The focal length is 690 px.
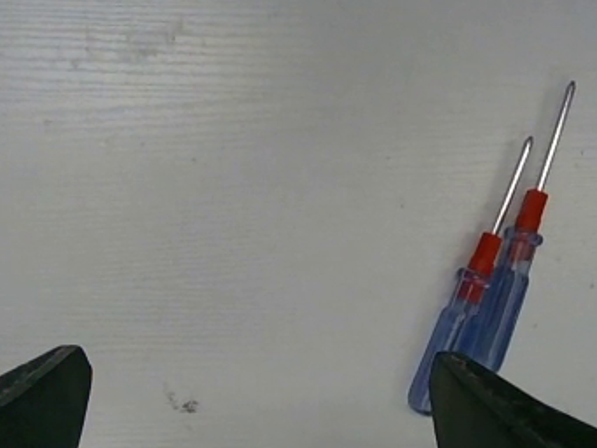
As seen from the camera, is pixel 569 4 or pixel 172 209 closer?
pixel 172 209

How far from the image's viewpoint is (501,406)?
0.105m

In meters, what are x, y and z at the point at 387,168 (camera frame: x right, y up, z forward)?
(0.047, 0.029, 0.370)

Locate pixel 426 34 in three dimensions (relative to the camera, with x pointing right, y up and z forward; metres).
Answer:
(0.067, 0.099, 0.372)

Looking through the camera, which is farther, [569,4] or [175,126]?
[569,4]

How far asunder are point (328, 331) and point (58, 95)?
185 mm

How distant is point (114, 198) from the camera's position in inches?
13.93

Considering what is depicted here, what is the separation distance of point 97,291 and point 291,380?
113 millimetres

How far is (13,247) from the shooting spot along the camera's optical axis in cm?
34.8

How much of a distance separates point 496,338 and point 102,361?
0.209 metres

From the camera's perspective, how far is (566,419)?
3.94 inches

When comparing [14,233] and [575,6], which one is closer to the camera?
[14,233]

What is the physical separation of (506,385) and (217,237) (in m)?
0.256

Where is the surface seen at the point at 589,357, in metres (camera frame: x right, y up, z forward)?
(0.164, -0.076, 0.383)

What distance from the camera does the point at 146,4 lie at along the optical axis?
1.167 ft

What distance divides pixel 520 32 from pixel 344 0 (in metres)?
0.097

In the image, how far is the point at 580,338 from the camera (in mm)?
383

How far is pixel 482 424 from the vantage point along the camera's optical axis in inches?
4.37

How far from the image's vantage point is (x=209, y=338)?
35.9cm

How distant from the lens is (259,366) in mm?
362

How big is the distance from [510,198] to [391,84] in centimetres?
8.9
